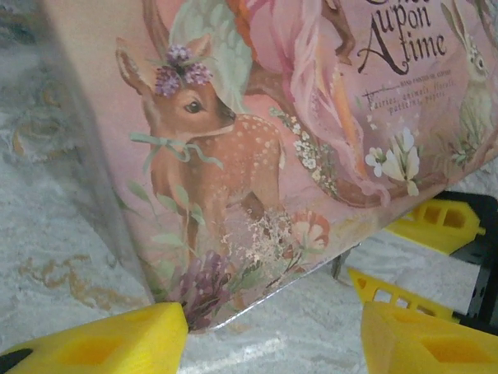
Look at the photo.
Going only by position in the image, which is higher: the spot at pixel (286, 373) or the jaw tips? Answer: the jaw tips
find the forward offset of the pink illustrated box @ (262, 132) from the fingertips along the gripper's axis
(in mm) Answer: 40
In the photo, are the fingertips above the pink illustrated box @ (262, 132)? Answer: no
